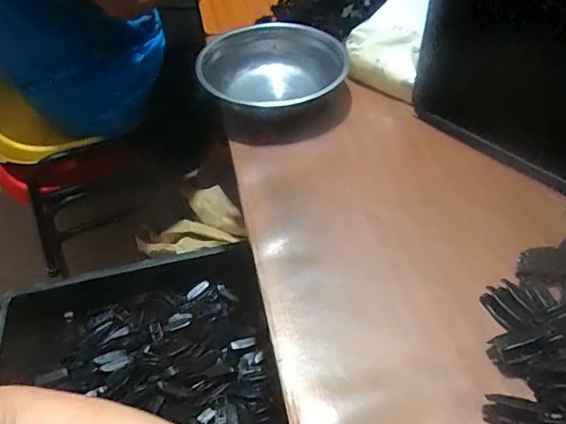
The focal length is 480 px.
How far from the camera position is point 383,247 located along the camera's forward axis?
0.531m

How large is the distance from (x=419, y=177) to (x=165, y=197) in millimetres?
694

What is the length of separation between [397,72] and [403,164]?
14.9 centimetres

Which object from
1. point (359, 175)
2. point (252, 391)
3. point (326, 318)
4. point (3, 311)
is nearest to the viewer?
point (326, 318)

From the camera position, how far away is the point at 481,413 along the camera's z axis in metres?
0.392

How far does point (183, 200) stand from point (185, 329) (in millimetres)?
387

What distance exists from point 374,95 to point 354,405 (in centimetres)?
46.6

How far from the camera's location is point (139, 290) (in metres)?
0.922

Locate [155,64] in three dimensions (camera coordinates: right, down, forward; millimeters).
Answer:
(-273, -317, 1030)

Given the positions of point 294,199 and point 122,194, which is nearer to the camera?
point 294,199

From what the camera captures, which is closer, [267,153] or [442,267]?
[442,267]

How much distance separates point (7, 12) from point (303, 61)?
1.609ft

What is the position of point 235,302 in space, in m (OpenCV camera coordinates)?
(-0.089, 0.169, 0.905)

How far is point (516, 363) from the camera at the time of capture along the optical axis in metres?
0.404

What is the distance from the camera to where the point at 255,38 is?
0.759 metres

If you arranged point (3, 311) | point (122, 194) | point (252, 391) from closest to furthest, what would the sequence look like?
1. point (252, 391)
2. point (3, 311)
3. point (122, 194)

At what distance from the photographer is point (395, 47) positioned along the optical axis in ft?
2.301

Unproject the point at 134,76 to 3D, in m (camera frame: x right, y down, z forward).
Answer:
(-0.300, -0.274, 0.974)

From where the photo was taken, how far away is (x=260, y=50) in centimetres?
75.6

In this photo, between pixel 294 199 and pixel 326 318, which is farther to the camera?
pixel 294 199

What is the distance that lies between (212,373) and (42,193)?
562mm

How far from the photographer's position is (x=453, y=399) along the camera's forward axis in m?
0.405

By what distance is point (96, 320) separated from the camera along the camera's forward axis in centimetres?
90.0
